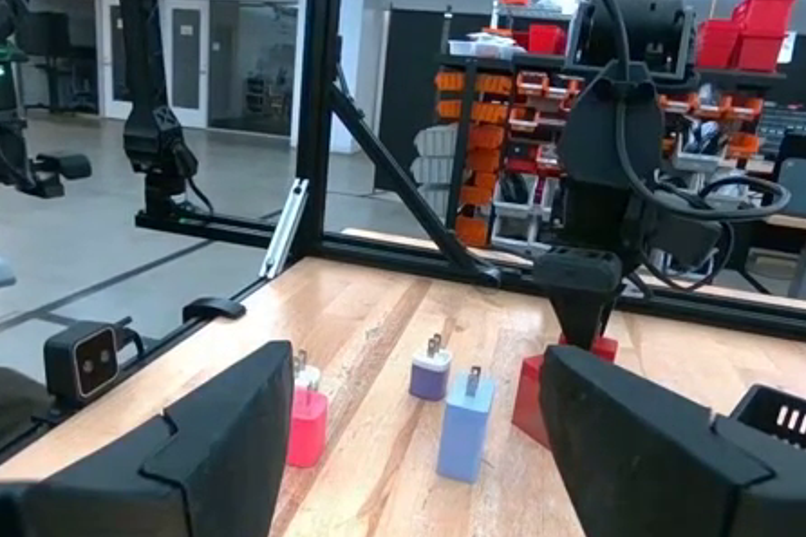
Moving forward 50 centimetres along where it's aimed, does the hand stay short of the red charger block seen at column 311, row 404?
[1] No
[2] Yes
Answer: [1]
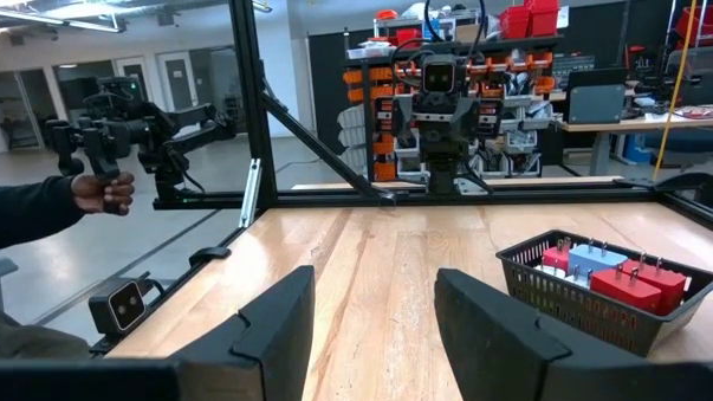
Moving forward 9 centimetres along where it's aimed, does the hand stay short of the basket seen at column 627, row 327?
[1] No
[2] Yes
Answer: [2]
